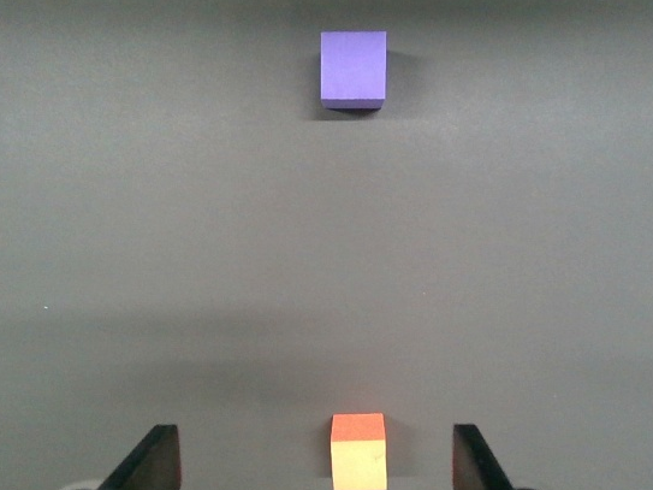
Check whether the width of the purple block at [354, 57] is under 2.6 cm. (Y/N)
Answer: N
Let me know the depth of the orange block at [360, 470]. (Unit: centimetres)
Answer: ~51.2 cm
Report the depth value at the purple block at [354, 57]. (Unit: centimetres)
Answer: ~42.7 cm
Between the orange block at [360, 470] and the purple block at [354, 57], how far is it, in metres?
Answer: ~0.424 m
